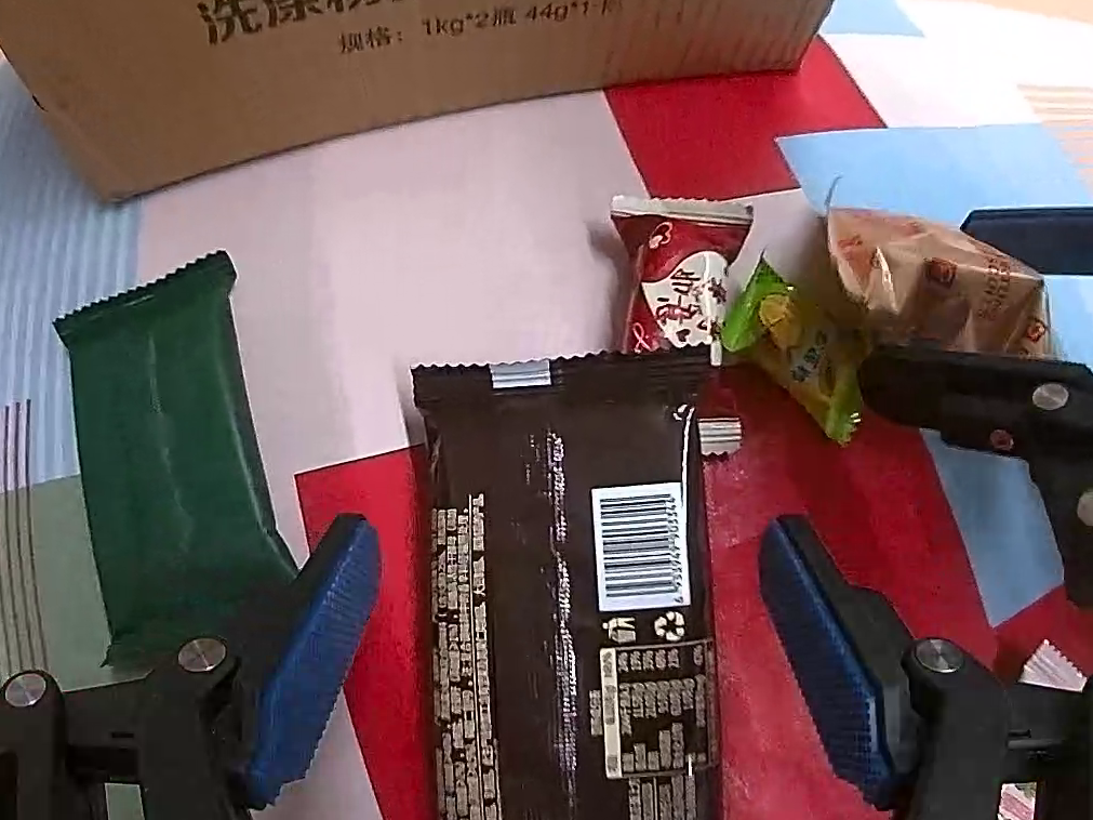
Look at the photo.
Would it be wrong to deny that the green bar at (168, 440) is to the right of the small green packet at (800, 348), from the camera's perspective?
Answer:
no
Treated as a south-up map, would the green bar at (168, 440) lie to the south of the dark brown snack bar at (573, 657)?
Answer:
yes
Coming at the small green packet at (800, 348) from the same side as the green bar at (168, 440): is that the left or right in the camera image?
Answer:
left
